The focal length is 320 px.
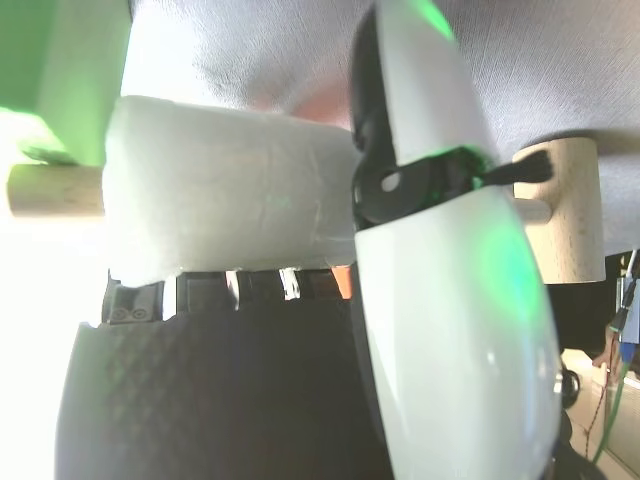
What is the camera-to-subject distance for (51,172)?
0.235 ft

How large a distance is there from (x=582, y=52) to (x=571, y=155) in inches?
2.43

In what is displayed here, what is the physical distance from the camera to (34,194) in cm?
6.9

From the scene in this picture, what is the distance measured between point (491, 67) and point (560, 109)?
45 mm

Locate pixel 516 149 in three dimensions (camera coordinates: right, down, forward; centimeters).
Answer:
(10.6, -5.9, 16.9)

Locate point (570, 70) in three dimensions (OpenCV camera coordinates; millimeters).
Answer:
(89, -67, 108)

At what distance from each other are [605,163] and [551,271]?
0.081 meters

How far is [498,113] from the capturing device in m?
0.139

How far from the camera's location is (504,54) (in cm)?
10.5

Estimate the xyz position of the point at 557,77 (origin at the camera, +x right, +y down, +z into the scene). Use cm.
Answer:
(8.8, -6.7, 11.2)

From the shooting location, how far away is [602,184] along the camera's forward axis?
20.4cm

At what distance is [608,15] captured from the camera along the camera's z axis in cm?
8.5

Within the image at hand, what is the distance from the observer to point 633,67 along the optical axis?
102 mm

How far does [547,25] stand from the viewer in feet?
0.301

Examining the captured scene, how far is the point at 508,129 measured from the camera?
15.1cm

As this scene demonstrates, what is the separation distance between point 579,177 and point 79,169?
0.197 metres
